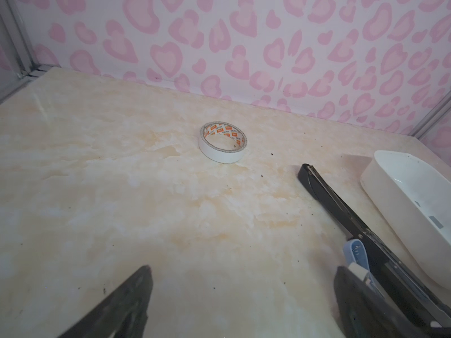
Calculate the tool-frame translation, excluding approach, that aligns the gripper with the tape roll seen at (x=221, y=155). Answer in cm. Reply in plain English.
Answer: To line the gripper up with the tape roll seen at (x=221, y=155) in its own frame, it should move 3.2 cm left and 4.3 cm down.
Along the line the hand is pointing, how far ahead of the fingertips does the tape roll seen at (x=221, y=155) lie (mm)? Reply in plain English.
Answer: For the fingertips to be even with the tape roll seen at (x=221, y=155), the arm must advance 248 mm.
